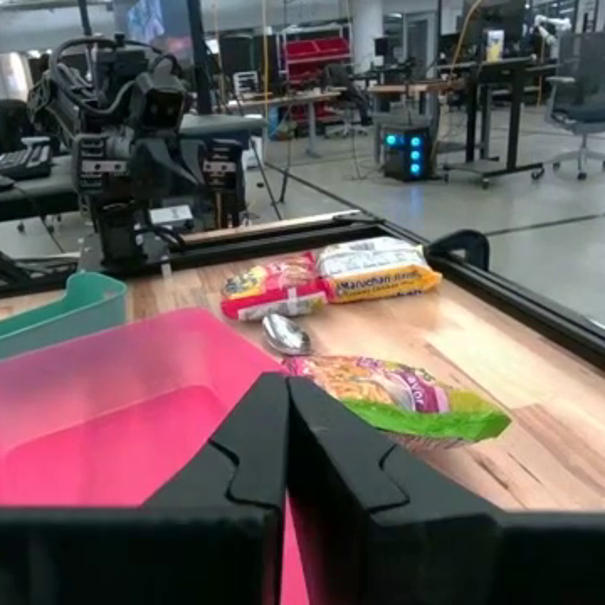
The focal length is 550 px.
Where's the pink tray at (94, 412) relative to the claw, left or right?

To center on the pink tray at (94, 412), the arm must translate left.

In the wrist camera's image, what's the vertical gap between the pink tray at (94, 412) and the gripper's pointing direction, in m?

Relative to where the jaws point in the wrist view, the pink tray at (94, 412) is 0.177 m down.

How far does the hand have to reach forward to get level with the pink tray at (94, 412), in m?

Depth-wise, along the approach, the pink tray at (94, 412) lies in front of the fingers by 0.283 m.

